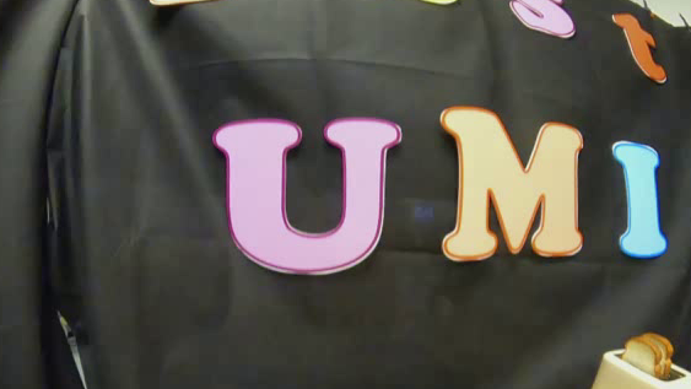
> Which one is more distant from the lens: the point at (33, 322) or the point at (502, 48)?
It would be the point at (502, 48).
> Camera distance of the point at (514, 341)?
65.7 cm from the camera.
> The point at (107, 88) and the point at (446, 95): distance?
Looks like 56.2 cm.
